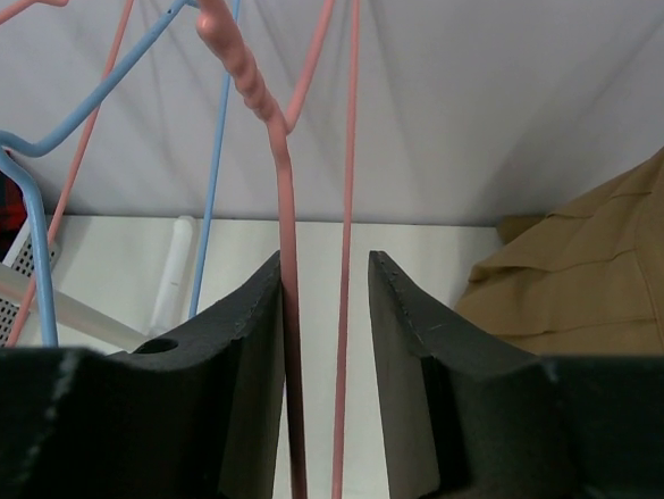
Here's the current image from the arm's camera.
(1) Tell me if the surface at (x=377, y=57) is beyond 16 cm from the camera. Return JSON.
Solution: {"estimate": true}
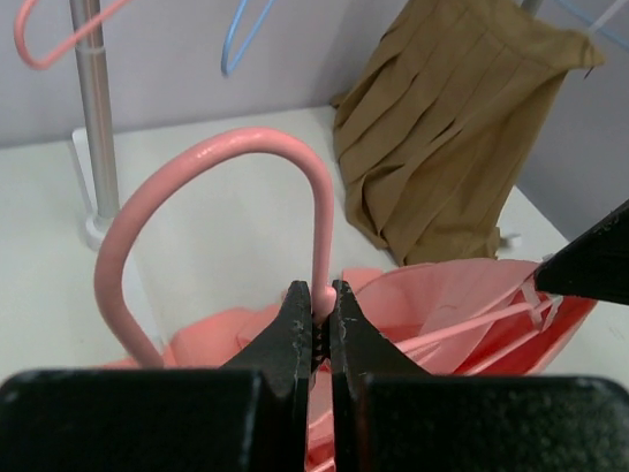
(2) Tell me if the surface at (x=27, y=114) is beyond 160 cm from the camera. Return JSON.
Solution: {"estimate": false}
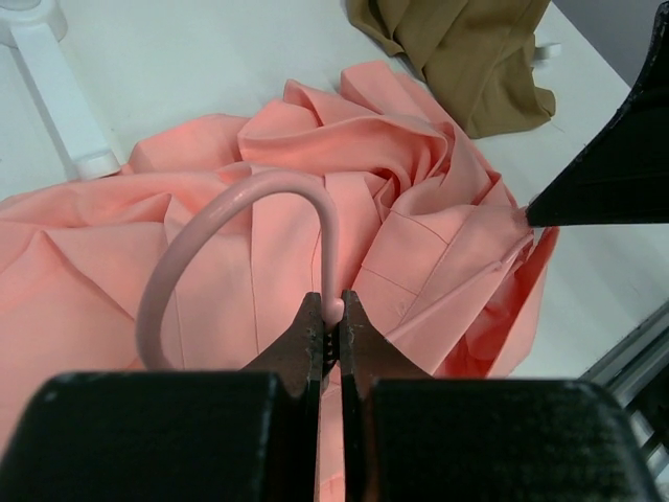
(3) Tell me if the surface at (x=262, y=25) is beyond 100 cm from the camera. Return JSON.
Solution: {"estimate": false}
